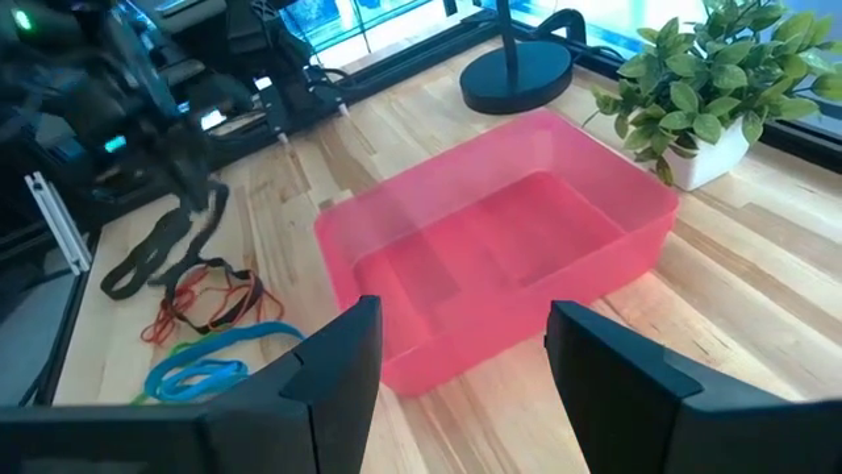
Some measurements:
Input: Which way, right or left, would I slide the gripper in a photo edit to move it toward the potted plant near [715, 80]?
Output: right
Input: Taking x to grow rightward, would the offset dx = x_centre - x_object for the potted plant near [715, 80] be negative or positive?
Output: negative
